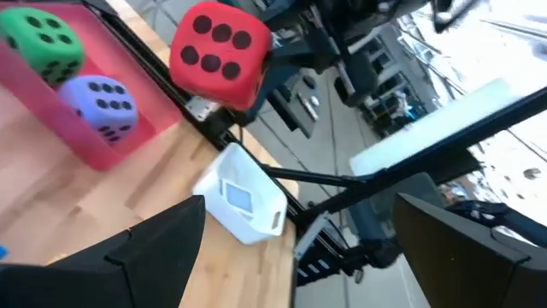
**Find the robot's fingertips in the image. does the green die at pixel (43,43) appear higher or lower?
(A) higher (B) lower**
A

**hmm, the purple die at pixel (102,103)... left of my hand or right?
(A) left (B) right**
A

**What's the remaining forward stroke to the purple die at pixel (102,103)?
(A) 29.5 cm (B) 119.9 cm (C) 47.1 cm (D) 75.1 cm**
A

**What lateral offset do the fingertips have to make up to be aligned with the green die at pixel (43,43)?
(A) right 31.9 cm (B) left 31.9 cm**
B

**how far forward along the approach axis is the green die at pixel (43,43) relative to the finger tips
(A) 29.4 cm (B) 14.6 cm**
A

